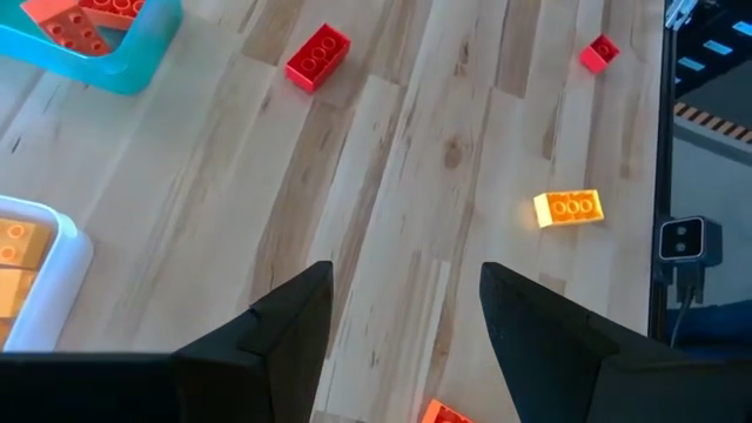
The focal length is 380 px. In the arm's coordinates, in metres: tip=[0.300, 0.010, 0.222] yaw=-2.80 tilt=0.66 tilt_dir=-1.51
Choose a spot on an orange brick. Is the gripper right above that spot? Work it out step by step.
Orange brick: pixel (25, 235)
Going straight down, the gripper lands at: (334, 311)
Error right in the picture: about -0.233 m
Error up in the picture: about 0.050 m
Picture right, in the arm's axes = (cos(yaw), sin(yaw)) = (cos(-2.80), sin(-2.80)) = (-0.942, -0.335)
Picture up, in the arm's axes = (-sin(yaw), cos(yaw)) = (0.335, -0.942)
Move = error right * picture right + error up * picture up = -0.233 * (-0.942, -0.335) + 0.050 * (0.335, -0.942) = (0.236, 0.031) m
New position = tip + move = (0.300, 0.010) + (0.236, 0.031) = (0.536, 0.041) m
Length of the move = sqrt(0.236^2 + 0.031^2) = 0.238 m
Lined up (within 0.02 m)? 0.238 >= 0.02, so no
